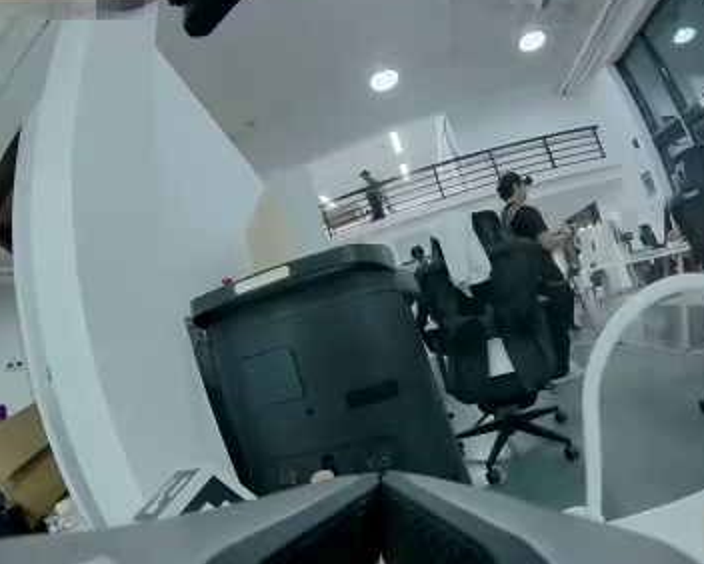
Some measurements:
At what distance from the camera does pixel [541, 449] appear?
114.9 cm.
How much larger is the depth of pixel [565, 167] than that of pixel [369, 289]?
435.4 cm.
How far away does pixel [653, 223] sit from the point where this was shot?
377.9 cm.
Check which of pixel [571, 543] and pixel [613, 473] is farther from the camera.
Pixel [613, 473].
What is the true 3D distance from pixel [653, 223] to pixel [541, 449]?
536.3 cm.
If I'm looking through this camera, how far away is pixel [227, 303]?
63.5 cm.
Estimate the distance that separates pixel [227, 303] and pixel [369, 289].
30.9 cm.
